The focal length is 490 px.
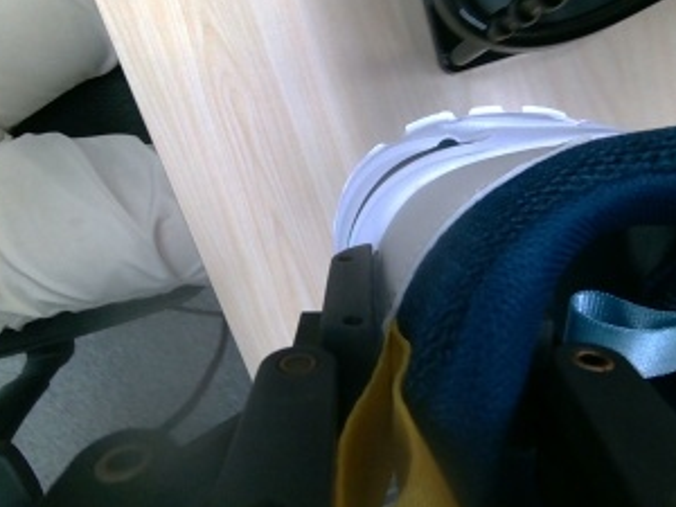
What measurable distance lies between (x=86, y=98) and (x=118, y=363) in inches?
29.25

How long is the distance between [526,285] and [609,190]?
0.060 feet

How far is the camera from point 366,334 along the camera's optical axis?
82mm

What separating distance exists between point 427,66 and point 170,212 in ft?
0.84

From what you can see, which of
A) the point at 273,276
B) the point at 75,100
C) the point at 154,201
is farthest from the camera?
the point at 75,100

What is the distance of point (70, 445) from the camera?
117.6 cm

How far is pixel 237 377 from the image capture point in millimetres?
1138

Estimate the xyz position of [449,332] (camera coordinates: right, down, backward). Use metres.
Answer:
(0.016, 0.012, -0.070)

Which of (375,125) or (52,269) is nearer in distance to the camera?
(375,125)

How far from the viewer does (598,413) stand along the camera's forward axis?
0.193 feet

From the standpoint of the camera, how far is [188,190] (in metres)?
0.40

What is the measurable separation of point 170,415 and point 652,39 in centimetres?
115.2

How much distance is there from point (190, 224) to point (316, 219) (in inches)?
4.05

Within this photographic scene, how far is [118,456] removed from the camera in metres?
0.06

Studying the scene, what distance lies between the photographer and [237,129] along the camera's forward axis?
0.39 meters

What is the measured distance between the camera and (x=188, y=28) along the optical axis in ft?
1.24

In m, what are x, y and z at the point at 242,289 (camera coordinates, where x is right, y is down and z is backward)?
(-0.080, 0.030, -0.419)

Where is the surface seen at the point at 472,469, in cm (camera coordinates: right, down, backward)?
(1.8, 3.0, -6.5)

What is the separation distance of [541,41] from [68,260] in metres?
0.43

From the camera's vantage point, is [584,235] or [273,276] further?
[273,276]

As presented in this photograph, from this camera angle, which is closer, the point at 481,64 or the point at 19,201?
the point at 481,64

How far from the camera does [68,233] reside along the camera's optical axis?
46.0cm

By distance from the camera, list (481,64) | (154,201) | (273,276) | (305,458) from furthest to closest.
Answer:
(154,201), (273,276), (481,64), (305,458)
